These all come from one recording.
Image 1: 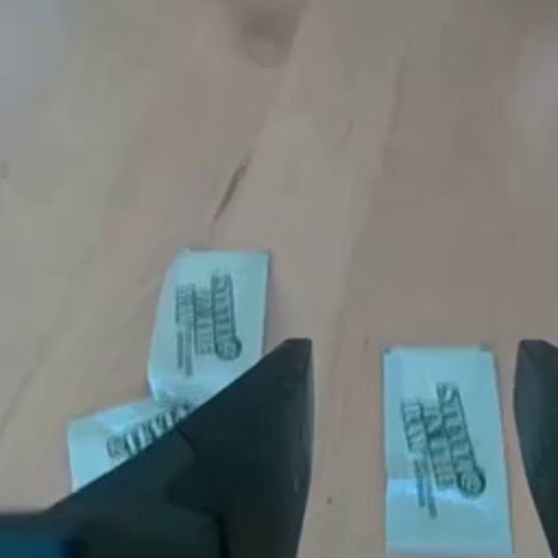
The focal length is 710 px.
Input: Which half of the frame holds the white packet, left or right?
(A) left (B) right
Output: (B)
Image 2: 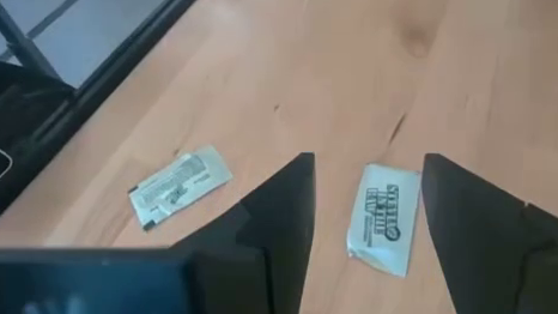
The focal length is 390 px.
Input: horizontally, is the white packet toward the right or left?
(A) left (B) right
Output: (B)
